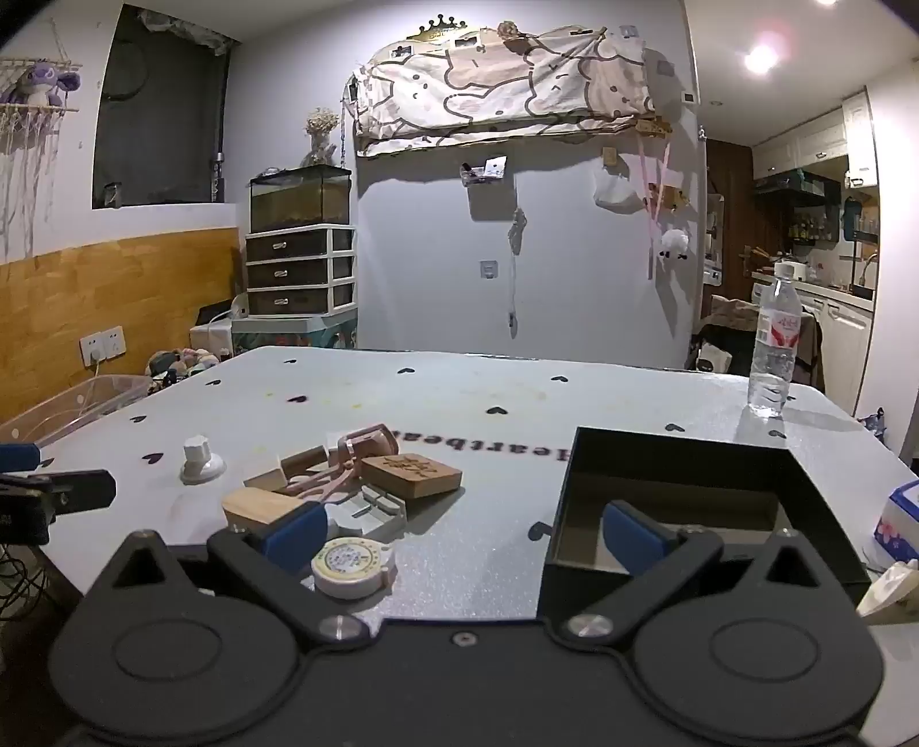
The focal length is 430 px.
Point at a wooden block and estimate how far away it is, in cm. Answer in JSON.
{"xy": [406, 476], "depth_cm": 33.5}
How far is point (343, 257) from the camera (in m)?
1.290
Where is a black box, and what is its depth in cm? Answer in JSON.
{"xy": [741, 491], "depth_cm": 30.9}
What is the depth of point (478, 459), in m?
0.433
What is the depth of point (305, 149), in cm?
126.0
